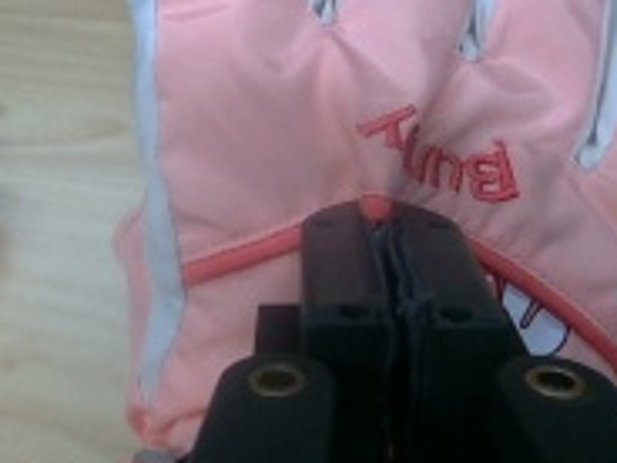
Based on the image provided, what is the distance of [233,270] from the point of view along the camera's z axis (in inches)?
4.67

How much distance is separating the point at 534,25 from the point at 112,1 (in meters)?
0.22

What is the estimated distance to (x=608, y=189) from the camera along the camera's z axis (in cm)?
12.3

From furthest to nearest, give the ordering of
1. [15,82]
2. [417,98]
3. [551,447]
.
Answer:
1. [15,82]
2. [417,98]
3. [551,447]

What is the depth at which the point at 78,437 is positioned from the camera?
21.8 cm

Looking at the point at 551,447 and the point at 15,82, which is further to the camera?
the point at 15,82

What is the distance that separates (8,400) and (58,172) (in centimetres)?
8.4

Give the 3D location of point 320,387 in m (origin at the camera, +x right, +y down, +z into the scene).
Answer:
(0.001, 0.015, 0.070)

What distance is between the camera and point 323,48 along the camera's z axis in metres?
0.12

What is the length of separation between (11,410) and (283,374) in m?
0.18

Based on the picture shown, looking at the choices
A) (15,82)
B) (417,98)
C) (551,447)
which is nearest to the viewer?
(551,447)

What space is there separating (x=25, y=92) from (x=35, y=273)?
0.266 ft

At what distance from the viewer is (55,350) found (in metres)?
0.23

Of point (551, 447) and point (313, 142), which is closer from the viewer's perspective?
point (551, 447)

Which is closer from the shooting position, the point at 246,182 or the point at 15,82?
the point at 246,182

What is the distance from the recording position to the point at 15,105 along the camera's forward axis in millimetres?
282

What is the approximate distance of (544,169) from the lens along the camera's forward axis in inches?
4.76

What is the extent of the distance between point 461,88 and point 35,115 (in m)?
0.20

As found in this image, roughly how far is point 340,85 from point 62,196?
0.564 feet

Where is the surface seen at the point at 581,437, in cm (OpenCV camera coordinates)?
(2.3, 1.8, 6.3)

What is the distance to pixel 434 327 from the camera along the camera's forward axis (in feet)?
0.25

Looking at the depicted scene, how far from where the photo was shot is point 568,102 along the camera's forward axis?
0.12 metres

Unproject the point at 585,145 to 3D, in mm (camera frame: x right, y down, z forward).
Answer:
(47, -15, 125)
